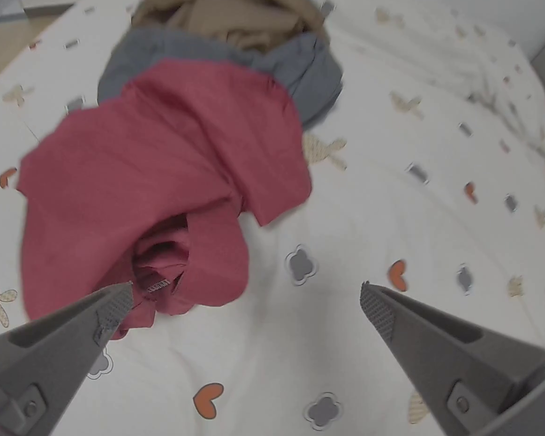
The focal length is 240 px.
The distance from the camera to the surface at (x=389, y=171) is 14.9in.
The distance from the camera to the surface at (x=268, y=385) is 10.2in.
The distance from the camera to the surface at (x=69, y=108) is 12.2in.
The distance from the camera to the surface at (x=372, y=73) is 18.3in.
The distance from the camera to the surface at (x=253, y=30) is 9.9in.
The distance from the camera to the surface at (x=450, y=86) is 19.6in.
